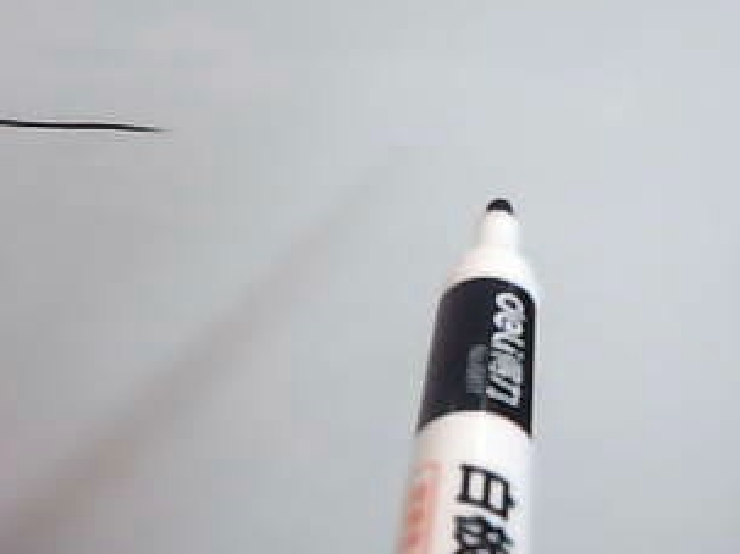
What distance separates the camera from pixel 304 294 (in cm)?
33.9

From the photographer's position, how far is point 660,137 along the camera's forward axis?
0.295m

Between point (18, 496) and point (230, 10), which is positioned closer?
point (230, 10)

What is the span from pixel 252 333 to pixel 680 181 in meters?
0.138

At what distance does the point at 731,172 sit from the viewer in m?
0.295

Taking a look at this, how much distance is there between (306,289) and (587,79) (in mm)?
106

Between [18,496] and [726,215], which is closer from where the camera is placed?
[726,215]

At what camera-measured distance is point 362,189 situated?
0.320 metres

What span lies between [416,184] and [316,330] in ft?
0.194

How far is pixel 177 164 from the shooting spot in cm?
32.8

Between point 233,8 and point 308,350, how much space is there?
0.106 metres

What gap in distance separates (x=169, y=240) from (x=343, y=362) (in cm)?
6.3

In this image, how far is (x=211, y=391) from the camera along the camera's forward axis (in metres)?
0.362

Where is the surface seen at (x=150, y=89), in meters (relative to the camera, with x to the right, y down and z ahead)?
(-0.060, -0.052, 0.319)

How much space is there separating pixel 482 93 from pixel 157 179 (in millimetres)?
98

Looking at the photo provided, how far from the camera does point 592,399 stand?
0.338 meters

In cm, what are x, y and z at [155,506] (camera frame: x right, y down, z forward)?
(-7.0, 7.6, 38.7)

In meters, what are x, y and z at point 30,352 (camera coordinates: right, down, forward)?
(-0.104, 0.023, 0.368)

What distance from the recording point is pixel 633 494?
0.351 m

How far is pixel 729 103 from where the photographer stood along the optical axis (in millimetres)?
287
